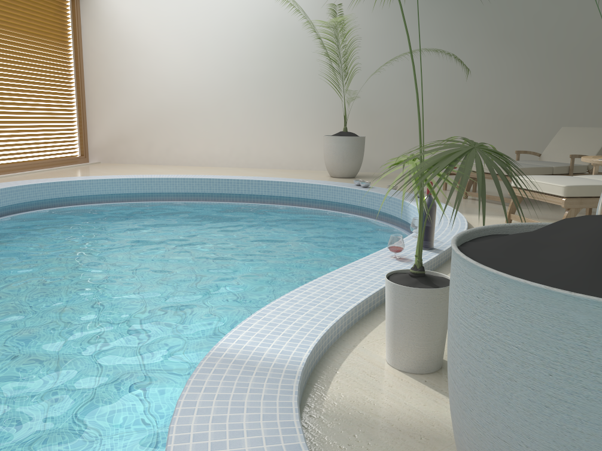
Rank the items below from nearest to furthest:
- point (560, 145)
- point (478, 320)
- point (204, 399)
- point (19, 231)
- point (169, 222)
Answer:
point (478, 320) → point (204, 399) → point (19, 231) → point (169, 222) → point (560, 145)

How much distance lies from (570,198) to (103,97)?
828 centimetres

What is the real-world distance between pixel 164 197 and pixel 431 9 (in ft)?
17.2

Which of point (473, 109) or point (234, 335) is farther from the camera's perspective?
point (473, 109)

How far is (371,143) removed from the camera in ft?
30.1

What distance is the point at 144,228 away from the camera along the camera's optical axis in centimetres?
552

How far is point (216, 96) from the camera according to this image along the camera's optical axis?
370 inches

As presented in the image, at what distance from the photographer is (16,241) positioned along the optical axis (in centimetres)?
481

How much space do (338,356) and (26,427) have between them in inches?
46.8

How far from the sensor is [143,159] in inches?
387

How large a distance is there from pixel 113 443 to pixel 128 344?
2.84 ft

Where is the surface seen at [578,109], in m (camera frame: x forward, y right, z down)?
(8.58, 4.49, -1.89)

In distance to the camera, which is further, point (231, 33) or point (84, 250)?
point (231, 33)

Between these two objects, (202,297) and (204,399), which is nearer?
(204,399)

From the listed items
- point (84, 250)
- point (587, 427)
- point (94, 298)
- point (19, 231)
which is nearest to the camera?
point (587, 427)

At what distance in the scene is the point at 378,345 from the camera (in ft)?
7.01

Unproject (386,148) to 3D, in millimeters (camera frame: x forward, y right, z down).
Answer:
(9144, 1481, -1336)

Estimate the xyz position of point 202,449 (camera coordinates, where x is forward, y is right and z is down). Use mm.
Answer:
(1313, -243, 554)

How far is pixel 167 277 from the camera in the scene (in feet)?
12.6

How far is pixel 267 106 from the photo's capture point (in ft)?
30.6

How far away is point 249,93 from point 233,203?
2891mm

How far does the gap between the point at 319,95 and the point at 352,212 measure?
3.27 meters

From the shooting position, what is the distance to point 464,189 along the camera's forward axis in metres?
1.46
